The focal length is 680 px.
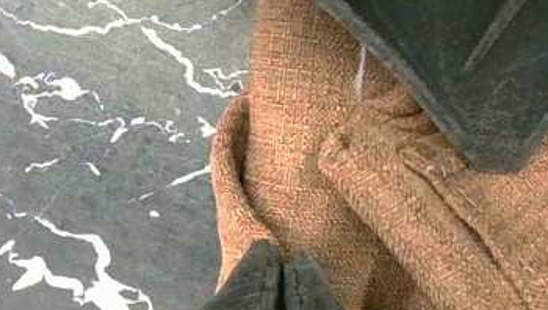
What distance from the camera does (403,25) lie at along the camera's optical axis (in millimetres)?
125

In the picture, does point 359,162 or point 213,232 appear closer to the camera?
point 359,162

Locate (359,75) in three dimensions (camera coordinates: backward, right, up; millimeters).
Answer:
(-158, 20, 18)

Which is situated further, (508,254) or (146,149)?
(146,149)

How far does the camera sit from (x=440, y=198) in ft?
0.501

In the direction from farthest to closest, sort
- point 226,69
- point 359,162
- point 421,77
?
1. point 226,69
2. point 359,162
3. point 421,77

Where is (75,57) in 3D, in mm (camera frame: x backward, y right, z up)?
(-194, -56, 28)

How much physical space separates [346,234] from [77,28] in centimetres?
9.6

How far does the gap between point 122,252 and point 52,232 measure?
22 millimetres

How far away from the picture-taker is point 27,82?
19.7cm

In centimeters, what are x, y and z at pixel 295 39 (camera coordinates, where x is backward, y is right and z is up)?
(-16.0, 0.5, 2.7)

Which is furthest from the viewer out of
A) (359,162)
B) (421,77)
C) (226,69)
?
(226,69)

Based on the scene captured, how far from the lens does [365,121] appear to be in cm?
15.7

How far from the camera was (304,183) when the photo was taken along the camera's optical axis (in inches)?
6.30

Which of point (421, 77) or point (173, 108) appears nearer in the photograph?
point (421, 77)

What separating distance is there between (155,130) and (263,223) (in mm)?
49

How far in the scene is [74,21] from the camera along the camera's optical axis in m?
0.193

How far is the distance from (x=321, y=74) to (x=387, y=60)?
3.4 cm

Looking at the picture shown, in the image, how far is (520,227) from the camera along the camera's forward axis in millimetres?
155

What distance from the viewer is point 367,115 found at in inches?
6.20

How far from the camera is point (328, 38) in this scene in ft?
0.520

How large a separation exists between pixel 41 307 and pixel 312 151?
10.3 cm

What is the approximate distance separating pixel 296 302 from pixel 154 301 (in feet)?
0.340
